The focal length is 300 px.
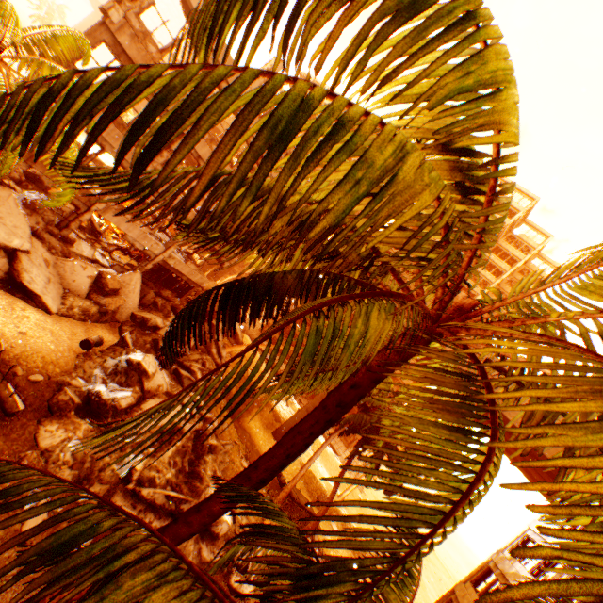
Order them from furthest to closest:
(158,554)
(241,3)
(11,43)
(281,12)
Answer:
(11,43) → (241,3) → (281,12) → (158,554)

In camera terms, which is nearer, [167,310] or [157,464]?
[157,464]

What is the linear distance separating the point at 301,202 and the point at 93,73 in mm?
1203

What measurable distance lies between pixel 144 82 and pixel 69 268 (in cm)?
1671

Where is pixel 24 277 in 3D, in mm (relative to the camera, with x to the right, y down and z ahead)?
(-10799, -935, 11734)

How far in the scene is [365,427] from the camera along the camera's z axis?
20688 mm

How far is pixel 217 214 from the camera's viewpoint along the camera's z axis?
184 centimetres

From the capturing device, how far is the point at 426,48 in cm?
174

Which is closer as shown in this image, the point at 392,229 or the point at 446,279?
the point at 392,229

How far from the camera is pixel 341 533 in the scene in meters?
1.83

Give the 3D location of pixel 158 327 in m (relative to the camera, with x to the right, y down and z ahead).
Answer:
(-8.74, 1.59, 18.47)

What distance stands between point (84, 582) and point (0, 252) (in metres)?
14.5

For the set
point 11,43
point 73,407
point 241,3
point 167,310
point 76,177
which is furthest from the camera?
point 167,310

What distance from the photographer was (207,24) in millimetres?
2256

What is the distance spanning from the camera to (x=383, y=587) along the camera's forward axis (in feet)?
5.41

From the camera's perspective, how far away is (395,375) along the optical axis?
2.32 metres

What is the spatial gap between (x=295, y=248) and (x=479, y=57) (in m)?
2.53

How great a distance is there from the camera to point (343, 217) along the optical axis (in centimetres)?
180

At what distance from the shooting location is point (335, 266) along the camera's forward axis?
382cm

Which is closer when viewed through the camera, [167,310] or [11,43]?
[11,43]

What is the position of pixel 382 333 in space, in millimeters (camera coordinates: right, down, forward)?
(596, 234, 2230)

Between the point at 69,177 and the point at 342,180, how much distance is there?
340cm

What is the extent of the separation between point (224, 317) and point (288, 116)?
2275 mm
